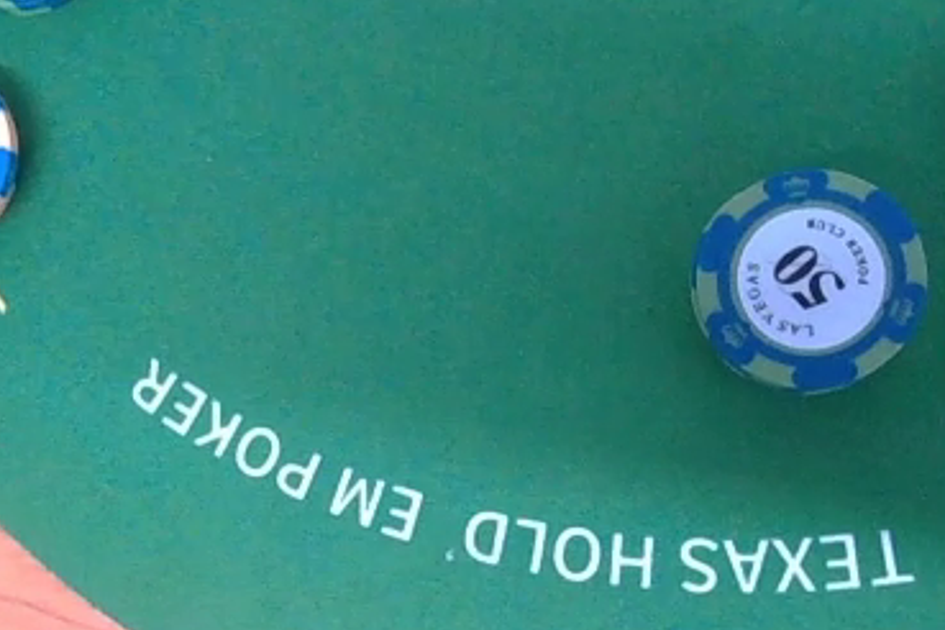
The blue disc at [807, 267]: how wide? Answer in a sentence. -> Width-wise, the blue disc at [807, 267] comes in at 4.0 centimetres.
